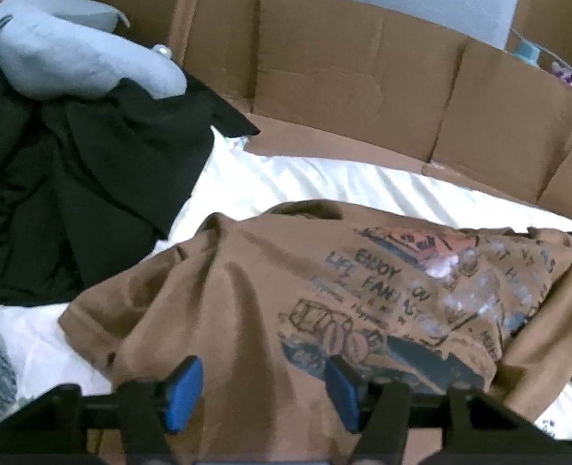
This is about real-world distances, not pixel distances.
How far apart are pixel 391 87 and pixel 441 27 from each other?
0.414 feet

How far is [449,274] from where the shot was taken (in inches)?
10.09

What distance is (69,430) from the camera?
61mm

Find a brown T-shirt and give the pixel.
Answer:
(315, 296)

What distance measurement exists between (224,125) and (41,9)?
12.54 inches

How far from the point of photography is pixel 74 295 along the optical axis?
0.264 meters

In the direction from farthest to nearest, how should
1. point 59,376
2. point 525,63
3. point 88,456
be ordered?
point 525,63 > point 59,376 > point 88,456

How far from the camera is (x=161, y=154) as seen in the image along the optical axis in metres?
0.330

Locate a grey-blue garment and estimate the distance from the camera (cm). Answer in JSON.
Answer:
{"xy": [71, 57], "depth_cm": 29.7}

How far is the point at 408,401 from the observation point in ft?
0.268

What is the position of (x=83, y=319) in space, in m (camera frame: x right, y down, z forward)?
(-0.154, 0.063, 0.237)

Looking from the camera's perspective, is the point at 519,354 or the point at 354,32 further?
the point at 354,32

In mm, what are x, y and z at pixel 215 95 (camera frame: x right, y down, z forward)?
(-108, -220, 538)

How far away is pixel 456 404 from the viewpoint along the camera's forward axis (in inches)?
3.01

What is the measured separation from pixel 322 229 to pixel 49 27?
358mm

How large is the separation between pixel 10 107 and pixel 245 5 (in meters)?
0.358

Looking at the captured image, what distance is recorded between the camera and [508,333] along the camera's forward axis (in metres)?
0.259

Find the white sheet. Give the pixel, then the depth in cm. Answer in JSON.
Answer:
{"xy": [315, 184], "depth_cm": 42.0}

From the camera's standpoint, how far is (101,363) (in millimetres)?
224

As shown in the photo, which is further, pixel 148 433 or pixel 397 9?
pixel 397 9
